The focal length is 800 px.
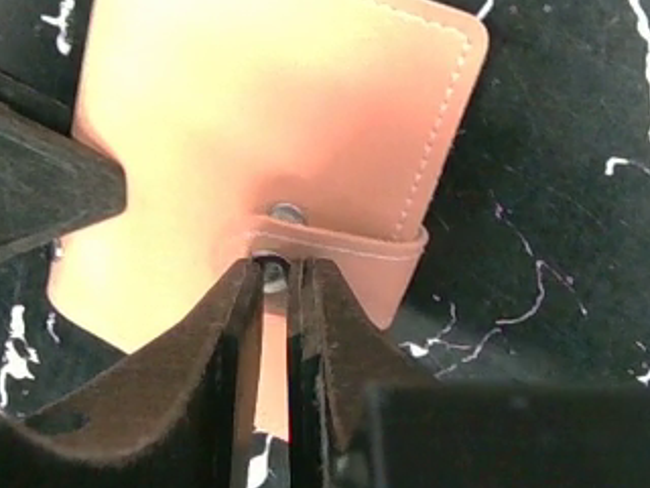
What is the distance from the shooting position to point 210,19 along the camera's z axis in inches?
5.91

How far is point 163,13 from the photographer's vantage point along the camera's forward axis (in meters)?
0.153

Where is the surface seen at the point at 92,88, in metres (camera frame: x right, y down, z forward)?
(-0.050, -0.033, 0.169)

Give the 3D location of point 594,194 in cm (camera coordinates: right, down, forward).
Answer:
(5.2, -1.0, 15.5)

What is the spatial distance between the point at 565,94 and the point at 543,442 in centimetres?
12.6

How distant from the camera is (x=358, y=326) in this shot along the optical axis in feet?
0.349

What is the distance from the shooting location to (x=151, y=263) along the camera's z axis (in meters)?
0.183

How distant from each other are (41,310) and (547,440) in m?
0.212

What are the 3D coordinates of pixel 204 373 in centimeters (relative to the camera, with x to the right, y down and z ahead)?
(-1.3, 1.4, 9.0)

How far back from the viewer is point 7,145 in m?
0.156

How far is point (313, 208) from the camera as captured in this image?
162mm

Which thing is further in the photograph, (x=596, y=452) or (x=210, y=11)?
(x=210, y=11)

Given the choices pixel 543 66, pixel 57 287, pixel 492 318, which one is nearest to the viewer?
pixel 543 66

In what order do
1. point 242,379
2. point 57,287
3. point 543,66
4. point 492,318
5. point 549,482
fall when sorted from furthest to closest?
point 57,287 > point 492,318 > point 543,66 > point 242,379 > point 549,482

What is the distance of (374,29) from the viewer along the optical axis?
0.463ft

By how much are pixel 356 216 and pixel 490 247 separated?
30 millimetres

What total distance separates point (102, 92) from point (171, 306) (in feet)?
0.168

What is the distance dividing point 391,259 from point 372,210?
1.1 centimetres

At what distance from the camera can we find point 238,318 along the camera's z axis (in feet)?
0.394

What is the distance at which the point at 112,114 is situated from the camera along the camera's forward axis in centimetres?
16.9

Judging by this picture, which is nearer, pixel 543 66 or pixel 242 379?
pixel 242 379

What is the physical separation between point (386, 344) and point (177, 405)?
31mm

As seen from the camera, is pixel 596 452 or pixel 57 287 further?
pixel 57 287
